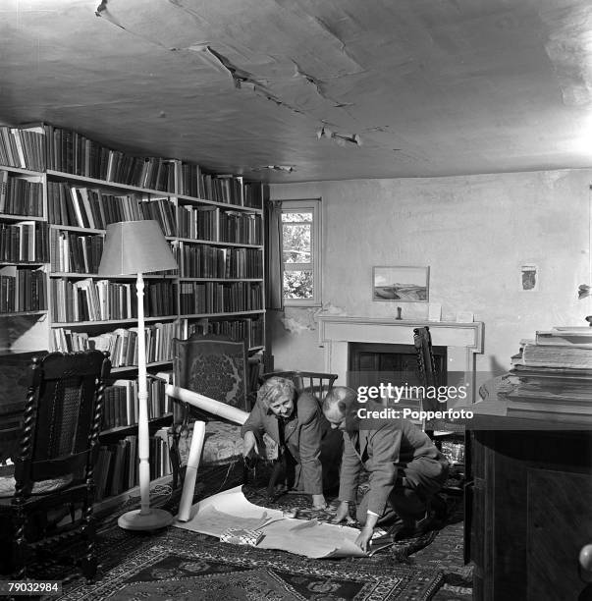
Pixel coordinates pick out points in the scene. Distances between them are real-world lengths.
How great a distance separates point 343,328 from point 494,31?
443cm

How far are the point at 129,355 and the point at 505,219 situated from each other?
369cm

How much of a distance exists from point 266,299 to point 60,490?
4.27m

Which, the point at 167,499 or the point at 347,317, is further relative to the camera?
the point at 347,317

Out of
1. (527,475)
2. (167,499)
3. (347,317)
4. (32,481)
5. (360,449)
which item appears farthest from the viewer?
(347,317)

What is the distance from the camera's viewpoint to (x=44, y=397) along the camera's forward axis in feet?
9.98

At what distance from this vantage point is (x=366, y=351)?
7.07 metres

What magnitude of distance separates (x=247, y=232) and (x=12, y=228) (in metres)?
2.92

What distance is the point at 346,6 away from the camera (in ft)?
8.29

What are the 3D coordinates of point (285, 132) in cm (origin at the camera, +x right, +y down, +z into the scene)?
(-7, -116, 468)

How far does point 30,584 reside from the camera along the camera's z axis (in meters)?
3.14

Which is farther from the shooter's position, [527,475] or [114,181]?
[114,181]

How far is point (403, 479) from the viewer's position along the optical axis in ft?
12.6

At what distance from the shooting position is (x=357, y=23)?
269 centimetres

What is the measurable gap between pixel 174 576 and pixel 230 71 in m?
2.53

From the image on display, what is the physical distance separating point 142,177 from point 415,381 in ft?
11.7

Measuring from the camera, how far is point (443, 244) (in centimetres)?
664

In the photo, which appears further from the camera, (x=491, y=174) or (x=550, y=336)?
(x=491, y=174)

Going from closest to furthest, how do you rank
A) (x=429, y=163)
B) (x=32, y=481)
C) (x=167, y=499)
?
(x=32, y=481) → (x=167, y=499) → (x=429, y=163)

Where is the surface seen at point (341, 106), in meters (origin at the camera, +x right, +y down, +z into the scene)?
(0.27, -1.14, 4.00)

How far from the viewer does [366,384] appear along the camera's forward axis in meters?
7.11

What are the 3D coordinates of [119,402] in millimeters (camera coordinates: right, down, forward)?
(-1250, 719, 4797)

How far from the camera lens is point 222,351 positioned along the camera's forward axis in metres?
5.34
